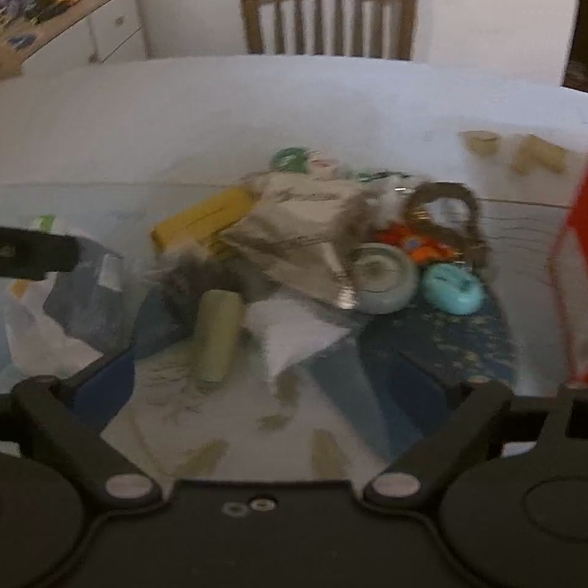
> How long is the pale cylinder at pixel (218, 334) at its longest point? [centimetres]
5.4
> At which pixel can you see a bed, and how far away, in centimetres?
not in this picture
